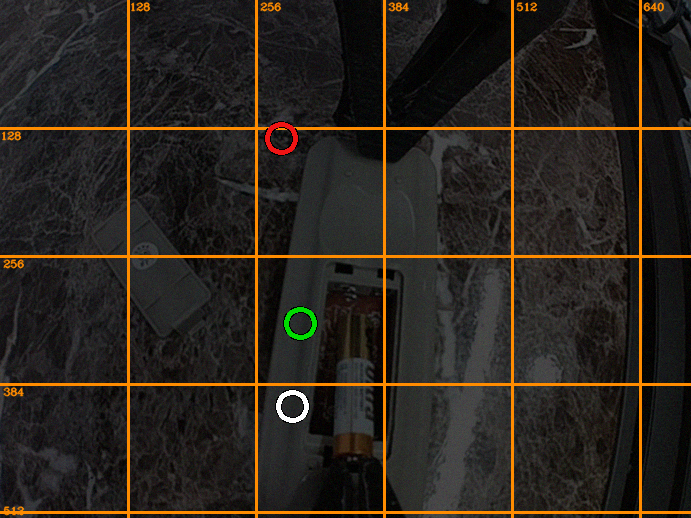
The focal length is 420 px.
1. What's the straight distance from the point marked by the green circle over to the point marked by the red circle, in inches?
approx. 3.4 inches
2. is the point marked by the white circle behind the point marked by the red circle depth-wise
no
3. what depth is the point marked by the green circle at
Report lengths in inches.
approx. 4.7 inches
